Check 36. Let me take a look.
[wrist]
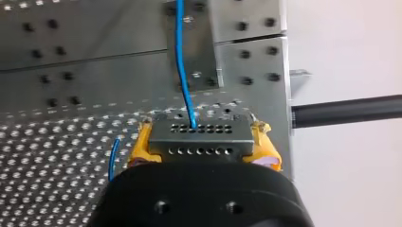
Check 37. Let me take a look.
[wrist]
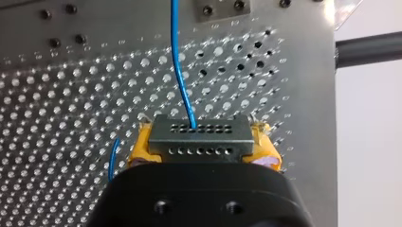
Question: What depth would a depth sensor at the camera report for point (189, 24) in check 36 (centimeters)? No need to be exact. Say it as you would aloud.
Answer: thirty-three centimetres

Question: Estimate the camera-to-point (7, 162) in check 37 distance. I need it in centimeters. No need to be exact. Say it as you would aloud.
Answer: thirty-eight centimetres

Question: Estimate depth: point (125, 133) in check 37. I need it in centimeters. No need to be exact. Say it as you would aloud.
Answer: thirty-four centimetres

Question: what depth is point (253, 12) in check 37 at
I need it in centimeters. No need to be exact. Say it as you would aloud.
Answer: twenty-nine centimetres

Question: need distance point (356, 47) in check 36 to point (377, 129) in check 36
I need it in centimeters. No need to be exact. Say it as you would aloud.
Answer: twelve centimetres

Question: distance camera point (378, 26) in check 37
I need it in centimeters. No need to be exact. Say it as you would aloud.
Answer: thirty-one centimetres

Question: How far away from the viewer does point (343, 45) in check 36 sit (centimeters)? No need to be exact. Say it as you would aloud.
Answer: thirty-six centimetres

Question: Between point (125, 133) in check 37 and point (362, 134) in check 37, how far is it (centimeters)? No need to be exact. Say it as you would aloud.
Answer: thirty centimetres

